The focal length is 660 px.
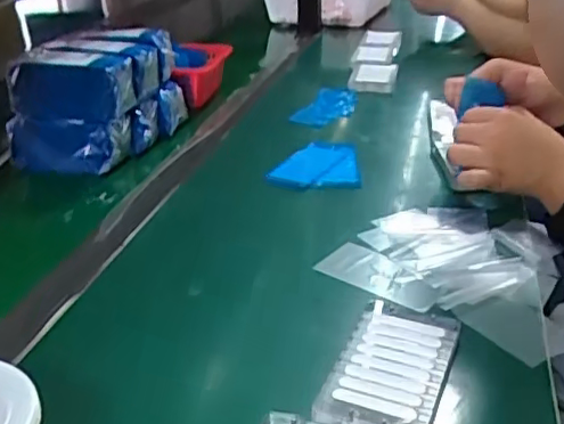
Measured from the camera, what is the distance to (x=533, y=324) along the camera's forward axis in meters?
0.478

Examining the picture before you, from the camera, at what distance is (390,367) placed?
42.3cm

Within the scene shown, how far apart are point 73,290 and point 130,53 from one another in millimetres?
321

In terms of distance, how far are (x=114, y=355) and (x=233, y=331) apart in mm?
86

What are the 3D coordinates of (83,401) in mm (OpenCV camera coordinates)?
(-133, 128, 445)

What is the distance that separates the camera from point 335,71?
4.058ft

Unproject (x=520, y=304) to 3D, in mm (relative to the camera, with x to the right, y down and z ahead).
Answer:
(180, 70, 501)

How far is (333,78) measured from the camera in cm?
124.1

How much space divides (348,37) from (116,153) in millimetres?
687

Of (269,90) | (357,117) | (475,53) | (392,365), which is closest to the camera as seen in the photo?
(392,365)

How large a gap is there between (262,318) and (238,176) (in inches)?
11.02

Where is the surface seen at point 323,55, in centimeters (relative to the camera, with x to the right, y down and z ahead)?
(7.7, -29.4, 124.7)

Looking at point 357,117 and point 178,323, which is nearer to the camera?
point 178,323

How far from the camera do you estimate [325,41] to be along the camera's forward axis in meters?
1.260

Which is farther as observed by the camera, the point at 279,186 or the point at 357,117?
the point at 357,117

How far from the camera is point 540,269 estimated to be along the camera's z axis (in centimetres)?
53.8

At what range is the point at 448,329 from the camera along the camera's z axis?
17.96 inches

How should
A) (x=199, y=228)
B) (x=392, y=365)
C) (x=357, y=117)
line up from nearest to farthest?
(x=392, y=365), (x=199, y=228), (x=357, y=117)

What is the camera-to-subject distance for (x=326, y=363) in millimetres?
443

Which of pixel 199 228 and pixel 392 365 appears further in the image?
pixel 199 228

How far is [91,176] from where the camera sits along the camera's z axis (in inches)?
28.94

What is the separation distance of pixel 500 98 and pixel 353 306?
0.336 meters

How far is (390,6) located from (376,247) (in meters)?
1.086
